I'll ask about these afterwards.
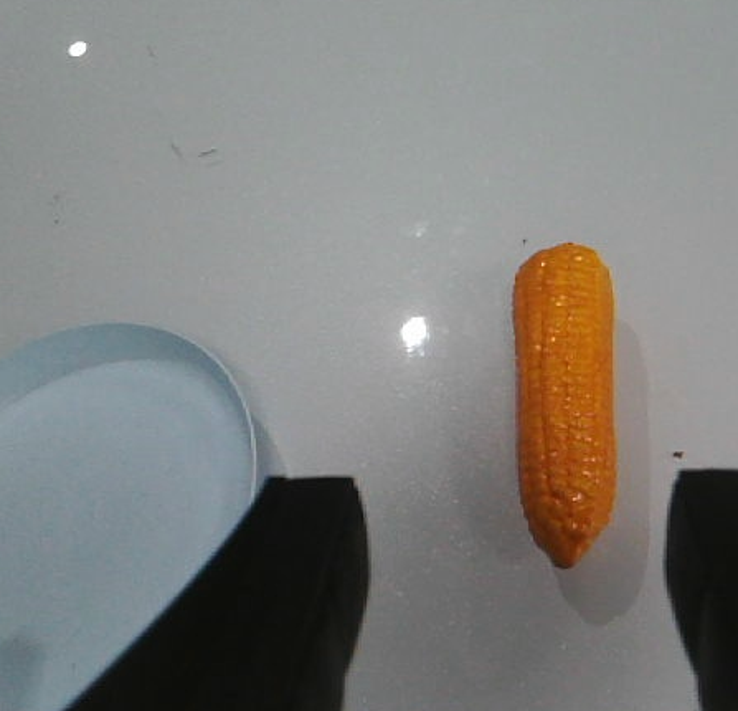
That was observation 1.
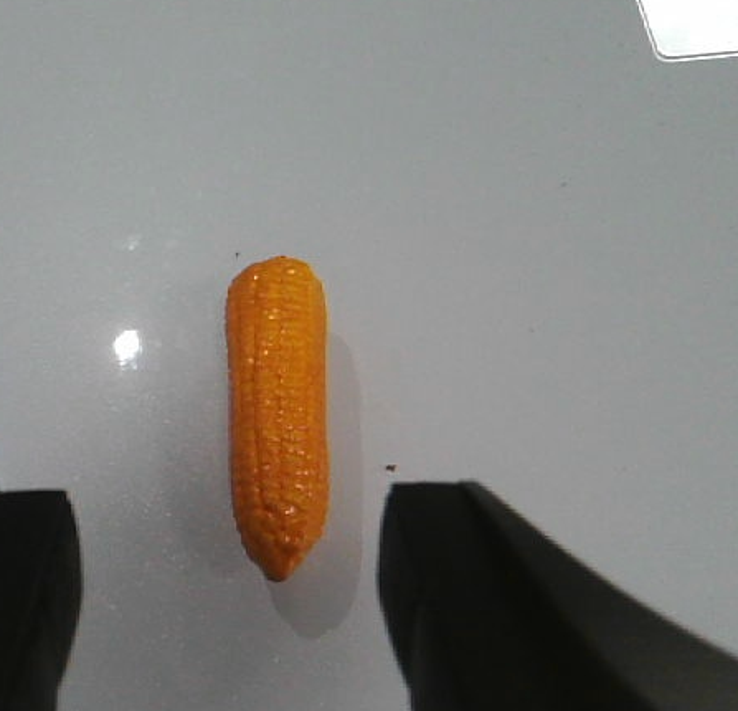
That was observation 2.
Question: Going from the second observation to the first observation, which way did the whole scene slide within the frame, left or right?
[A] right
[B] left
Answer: [A] right

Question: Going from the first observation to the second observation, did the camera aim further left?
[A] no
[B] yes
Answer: [A] no

